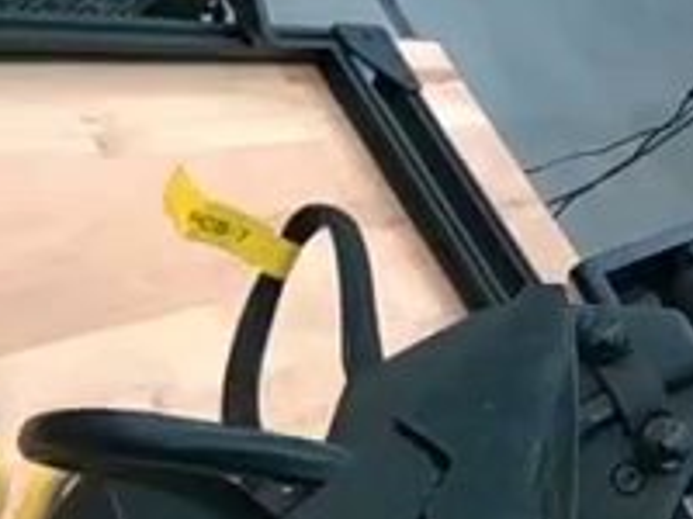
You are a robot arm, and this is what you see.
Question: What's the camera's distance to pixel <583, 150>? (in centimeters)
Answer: The depth is 311.1 cm.

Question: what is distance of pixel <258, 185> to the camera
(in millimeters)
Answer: Pixel <258, 185> sits about 698 mm away.

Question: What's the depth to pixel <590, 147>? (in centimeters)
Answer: 316.1 cm, roughly.

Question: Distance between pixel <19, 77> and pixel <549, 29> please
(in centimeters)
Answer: I'd say 301.8 cm.

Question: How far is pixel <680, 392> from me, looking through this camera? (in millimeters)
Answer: About 229 mm.

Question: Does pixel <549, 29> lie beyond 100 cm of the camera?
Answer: Yep.

